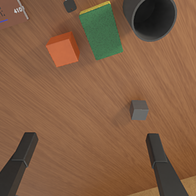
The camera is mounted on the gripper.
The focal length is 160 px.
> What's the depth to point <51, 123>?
56.2cm.
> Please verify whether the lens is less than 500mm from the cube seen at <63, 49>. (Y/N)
Y.
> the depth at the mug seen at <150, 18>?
33.8cm.
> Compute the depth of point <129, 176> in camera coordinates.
81.2cm.
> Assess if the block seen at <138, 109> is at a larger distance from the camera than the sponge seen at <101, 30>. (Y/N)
Y.
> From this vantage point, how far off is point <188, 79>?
45.1cm.
